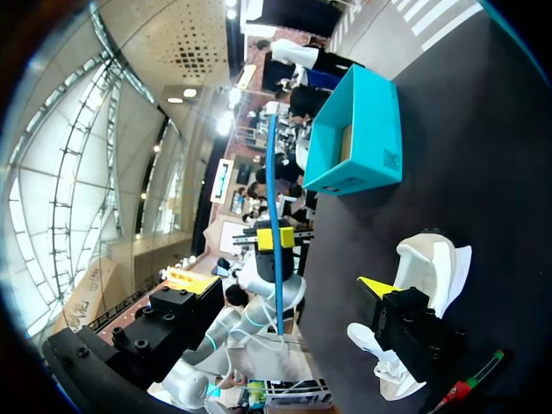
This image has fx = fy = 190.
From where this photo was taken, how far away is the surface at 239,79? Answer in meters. 5.0 meters.
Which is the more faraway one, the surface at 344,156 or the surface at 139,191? The surface at 139,191.
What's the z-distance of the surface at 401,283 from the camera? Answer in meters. 0.2 meters.
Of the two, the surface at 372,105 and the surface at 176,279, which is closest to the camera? The surface at 372,105.
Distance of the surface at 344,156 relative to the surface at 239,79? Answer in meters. 6.2 meters.
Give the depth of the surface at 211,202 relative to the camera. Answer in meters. 6.9 meters.
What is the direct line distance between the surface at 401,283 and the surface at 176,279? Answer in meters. 5.6 meters.
